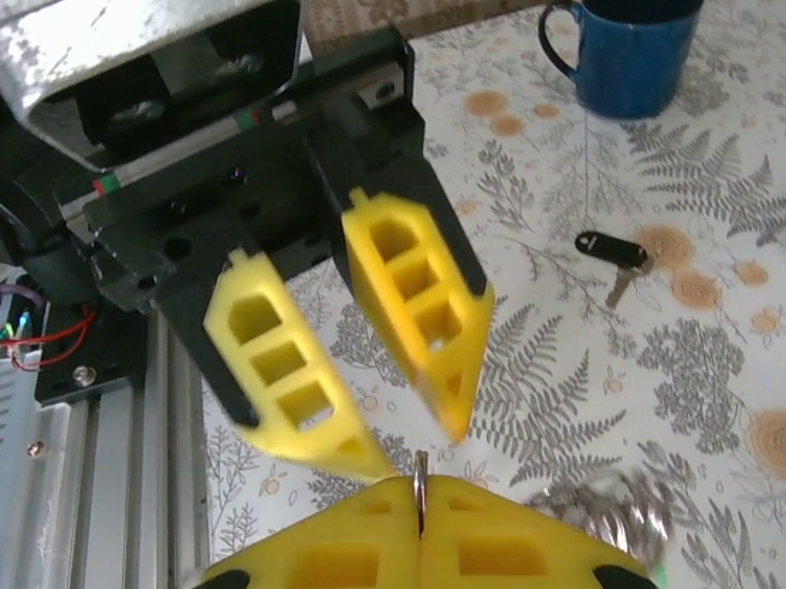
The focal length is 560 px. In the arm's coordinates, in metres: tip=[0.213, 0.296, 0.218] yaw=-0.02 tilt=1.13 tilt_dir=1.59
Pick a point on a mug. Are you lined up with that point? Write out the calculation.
Mug: pixel (636, 40)
Going straight down, the gripper lands: below the picture
Gap right in the picture ≈ 0.158 m
Gap up in the picture ≈ 0.364 m
Picture right, in the arm's axes = (cos(yaw), sin(yaw)) = (cos(-0.02), sin(-0.02)) = (1.000, -0.020)
Picture up, in the arm's axes = (-sin(yaw), cos(yaw)) = (0.020, 1.000)
Move = gap right × picture right + gap up × picture up = 0.158 × (1.000, -0.020) + 0.364 × (0.020, 1.000) = (0.165, 0.361) m
Goal = tip + move = (0.213, 0.296) + (0.165, 0.361) = (0.378, 0.657) m
Length of the move = √(0.165² + 0.361²) = 0.397 m
Lined up (within 0.02 m)? 0.397 ≥ 0.02, so no
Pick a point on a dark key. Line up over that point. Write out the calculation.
Dark key: pixel (610, 251)
Going straight down, the gripper lands: below the picture
Gap right in the picture ≈ 0.117 m
Gap up in the picture ≈ 0.227 m
Picture right, in the arm's axes = (cos(yaw), sin(yaw)) = (cos(-0.02), sin(-0.02)) = (1.000, -0.020)
Picture up, in the arm's axes = (-sin(yaw), cos(yaw)) = (0.020, 1.000)
Move = gap right × picture right + gap up × picture up = 0.117 × (1.000, -0.020) + 0.227 × (0.020, 1.000) = (0.122, 0.225) m
Goal = tip + move = (0.213, 0.296) + (0.122, 0.225) = (0.335, 0.521) m
Length of the move = √(0.122² + 0.225²) = 0.256 m
Lined up to begin with (within 0.02 m)? 0.256 ≥ 0.02, so no
